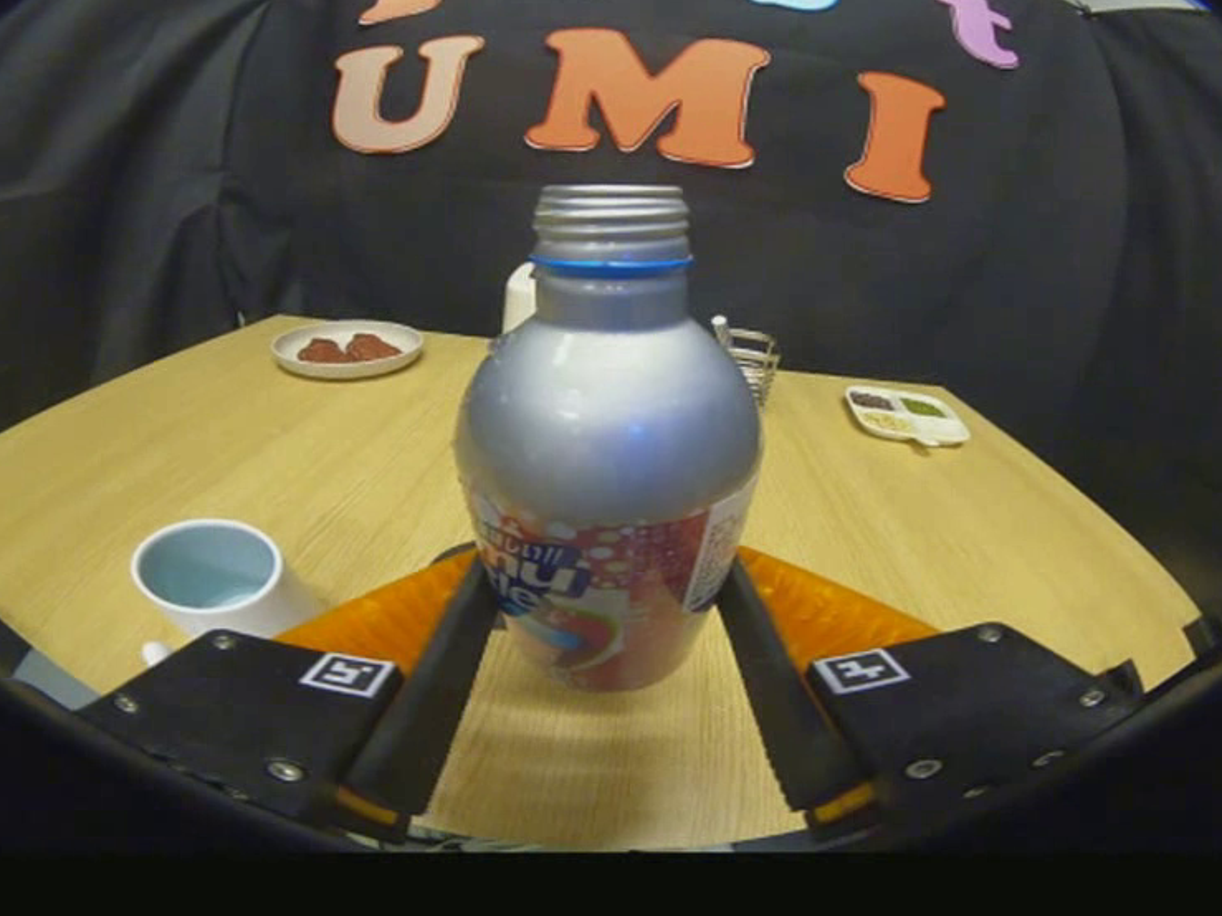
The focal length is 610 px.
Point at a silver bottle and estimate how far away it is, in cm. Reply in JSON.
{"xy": [607, 447], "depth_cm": 9.4}
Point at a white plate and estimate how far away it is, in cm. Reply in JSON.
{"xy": [348, 349], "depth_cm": 57.3}
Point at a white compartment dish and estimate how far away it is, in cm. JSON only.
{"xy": [906, 415], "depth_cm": 59.6}
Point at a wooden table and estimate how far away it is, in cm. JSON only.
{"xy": [974, 529], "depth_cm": 37.6}
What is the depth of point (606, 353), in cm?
9.7
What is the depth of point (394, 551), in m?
0.28
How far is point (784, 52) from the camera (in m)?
0.61
